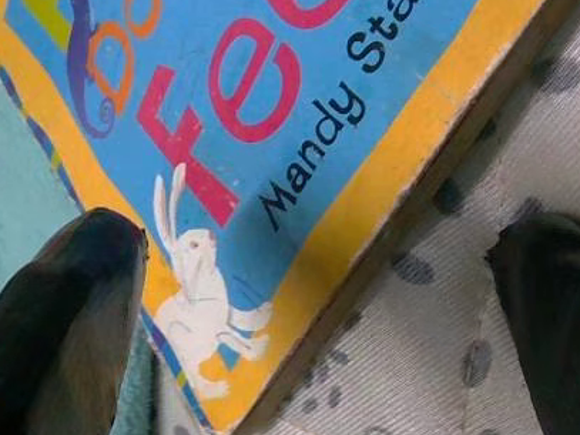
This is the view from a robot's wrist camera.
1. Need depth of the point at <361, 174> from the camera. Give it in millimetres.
roughly 96 millimetres
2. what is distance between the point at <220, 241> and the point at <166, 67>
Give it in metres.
roughly 0.043 metres
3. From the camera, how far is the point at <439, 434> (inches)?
roughly 4.0 inches
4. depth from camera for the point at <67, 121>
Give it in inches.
roughly 6.3 inches
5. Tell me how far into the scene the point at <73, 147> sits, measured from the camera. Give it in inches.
roughly 6.3 inches
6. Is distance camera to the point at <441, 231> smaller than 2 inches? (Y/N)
N
